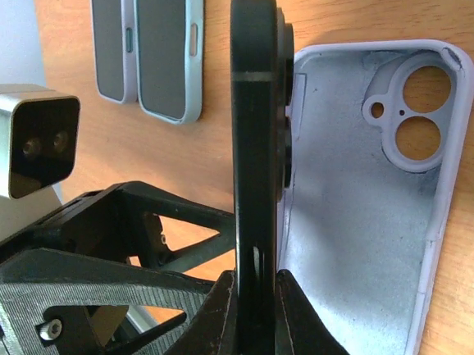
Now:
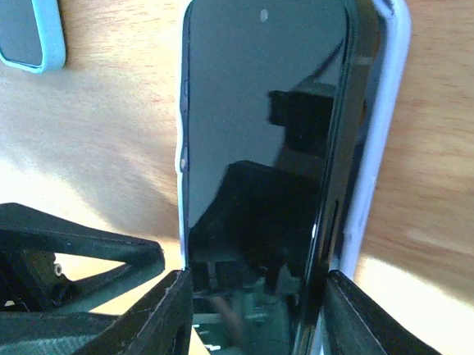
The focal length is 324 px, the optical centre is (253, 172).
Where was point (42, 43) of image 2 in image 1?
[186, 103]
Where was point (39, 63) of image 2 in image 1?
[180, 117]
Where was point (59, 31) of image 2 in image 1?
[200, 93]
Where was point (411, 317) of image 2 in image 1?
out of view
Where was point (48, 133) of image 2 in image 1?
[169, 170]
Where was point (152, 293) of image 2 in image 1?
on the gripper
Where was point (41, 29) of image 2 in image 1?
[188, 92]
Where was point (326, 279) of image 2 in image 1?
on the gripper
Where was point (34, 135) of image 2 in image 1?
[154, 170]
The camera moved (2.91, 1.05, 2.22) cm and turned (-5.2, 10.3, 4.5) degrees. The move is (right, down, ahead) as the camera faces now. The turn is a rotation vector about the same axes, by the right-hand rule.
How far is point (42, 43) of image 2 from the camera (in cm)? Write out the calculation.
Same point in image 1: (186, 103)
Lens distortion: small
With the camera's turn undone = (186, 103) rotated by (5.2, -10.3, -4.5) degrees = (113, 75)
Parallax in x = 113 - 42 = 71 px
Pixels from centre = 113 - 253 = -140 px
Depth = (focal length × move right - pixels from centre × move ahead) / parallax = (324 × 2.91 - (-140) × 2.22) / 71 = (942.84 - (-310.8)) / 71 = 1253.64 / 71 = 17.7 cm
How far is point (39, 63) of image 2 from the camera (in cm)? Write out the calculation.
Same point in image 1: (180, 117)
Lens distortion: small
With the camera's turn undone = (180, 117) rotated by (5.2, -10.3, -4.5) degrees = (108, 91)
Parallax in x = 108 - 39 = 69 px
Pixels from centre = 108 - 253 = -145 px
Depth = (focal length × move right - pixels from centre × move ahead) / parallax = (324 × 2.91 - (-145) × 2.22) / 69 = (942.84 - (-321.9)) / 69 = 1264.74 / 69 = 18.3 cm
